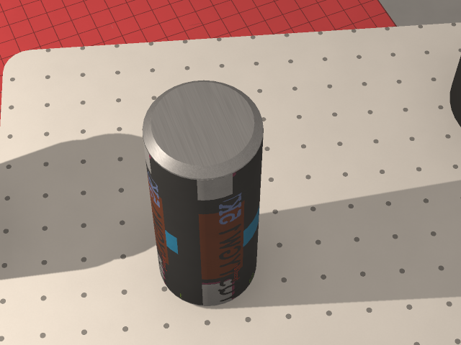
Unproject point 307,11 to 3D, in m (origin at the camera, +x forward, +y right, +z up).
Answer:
(0.645, 0.050, 0.105)

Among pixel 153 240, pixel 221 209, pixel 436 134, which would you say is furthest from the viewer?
pixel 436 134

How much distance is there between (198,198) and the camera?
1.421 ft

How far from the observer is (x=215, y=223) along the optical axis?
17.81 inches

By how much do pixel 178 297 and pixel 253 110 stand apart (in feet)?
0.450

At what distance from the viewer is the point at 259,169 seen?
447 mm

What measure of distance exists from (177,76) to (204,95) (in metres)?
0.179

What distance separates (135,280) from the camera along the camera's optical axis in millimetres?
538

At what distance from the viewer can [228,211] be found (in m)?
0.447

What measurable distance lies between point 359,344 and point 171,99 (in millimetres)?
174

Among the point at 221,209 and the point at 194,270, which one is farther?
the point at 194,270

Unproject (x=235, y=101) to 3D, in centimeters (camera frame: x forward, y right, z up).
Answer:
(43.6, 0.2, 3.1)

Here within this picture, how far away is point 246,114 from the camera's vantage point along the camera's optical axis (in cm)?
43.3

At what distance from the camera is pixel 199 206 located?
43.9 centimetres

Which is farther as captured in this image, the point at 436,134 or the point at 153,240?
the point at 436,134

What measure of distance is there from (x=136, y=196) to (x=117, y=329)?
8.3cm

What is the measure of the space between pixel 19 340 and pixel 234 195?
0.522ft

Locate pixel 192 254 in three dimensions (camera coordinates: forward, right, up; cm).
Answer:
(47.7, -1.8, -3.9)

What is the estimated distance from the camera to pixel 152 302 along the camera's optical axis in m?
0.531

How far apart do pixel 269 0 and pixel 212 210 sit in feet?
0.816

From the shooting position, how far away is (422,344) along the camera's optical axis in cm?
51.8

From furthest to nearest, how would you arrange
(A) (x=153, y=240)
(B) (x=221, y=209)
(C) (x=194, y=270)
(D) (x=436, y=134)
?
1. (D) (x=436, y=134)
2. (A) (x=153, y=240)
3. (C) (x=194, y=270)
4. (B) (x=221, y=209)
